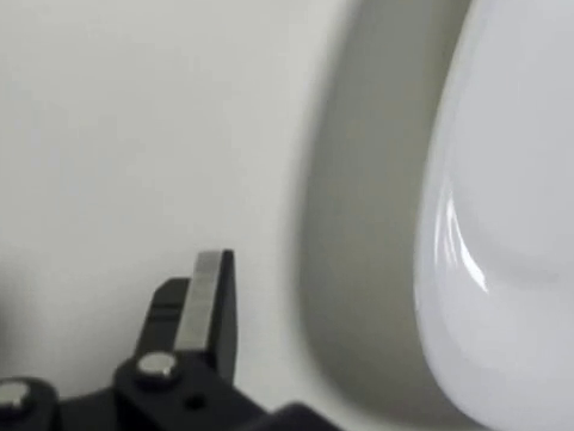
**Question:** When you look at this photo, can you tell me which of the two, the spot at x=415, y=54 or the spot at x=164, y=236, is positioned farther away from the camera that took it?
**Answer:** The spot at x=415, y=54.

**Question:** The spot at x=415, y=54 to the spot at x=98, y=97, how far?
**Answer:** 0.101 metres.

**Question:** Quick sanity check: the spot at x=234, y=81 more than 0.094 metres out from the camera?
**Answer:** Yep.

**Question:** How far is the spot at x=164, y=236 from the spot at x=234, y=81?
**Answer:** 0.044 metres.

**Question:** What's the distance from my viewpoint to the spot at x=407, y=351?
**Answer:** 0.277 metres.

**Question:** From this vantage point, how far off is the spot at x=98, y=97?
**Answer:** 0.188 metres.

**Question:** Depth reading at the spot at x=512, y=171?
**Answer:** 0.284 metres.

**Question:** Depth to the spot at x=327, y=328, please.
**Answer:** 0.252 metres.

